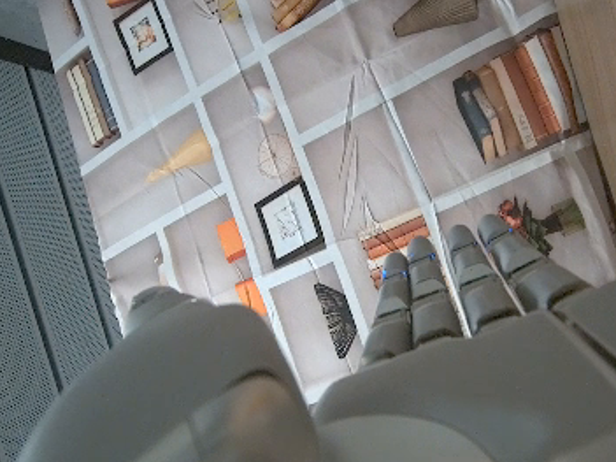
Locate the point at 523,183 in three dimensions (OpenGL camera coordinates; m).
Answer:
(0.289, 0.059, -0.479)

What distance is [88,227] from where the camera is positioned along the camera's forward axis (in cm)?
162.5

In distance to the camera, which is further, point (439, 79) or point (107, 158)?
point (107, 158)

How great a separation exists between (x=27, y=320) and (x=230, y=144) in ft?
3.42

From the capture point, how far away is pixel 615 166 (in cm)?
41.2

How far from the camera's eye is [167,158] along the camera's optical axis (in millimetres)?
752

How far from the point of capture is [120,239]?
80.1cm

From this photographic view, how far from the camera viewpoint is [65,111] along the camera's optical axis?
0.86 m

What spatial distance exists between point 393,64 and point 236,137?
0.28 meters

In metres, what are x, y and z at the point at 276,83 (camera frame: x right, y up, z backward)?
(-0.043, 0.217, -0.652)

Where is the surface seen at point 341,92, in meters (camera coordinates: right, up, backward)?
(0.056, 0.194, -0.601)

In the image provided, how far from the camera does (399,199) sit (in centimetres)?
55.7

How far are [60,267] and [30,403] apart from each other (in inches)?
15.62

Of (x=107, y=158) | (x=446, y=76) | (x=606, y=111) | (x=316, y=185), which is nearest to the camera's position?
(x=606, y=111)

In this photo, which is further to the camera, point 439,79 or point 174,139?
point 174,139

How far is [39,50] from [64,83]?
1.03 meters

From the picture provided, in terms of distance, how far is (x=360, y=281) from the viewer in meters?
0.58

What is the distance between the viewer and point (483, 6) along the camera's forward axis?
512 mm

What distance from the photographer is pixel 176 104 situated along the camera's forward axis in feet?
2.44

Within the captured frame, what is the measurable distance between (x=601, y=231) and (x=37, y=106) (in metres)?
1.80

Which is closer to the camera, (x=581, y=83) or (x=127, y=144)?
(x=581, y=83)

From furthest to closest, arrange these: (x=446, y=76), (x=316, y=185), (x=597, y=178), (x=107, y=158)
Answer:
(x=107, y=158) > (x=316, y=185) > (x=446, y=76) > (x=597, y=178)

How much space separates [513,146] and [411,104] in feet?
0.51
